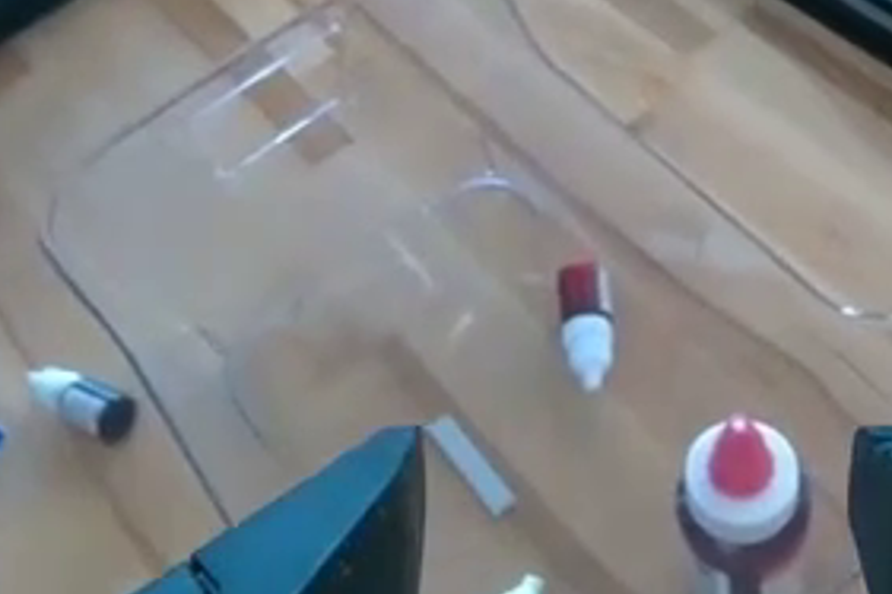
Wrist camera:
**Question:** Which side edge, right or left, would the white cap near (741, 519) leave the frame through if it took the longest horizontal path out?
**Answer:** Left

**Question:** If someone blew on the white cap near (741, 519) from the side facing the middle of the photo, which way would it drift in the image, right or left?
**Answer:** Right

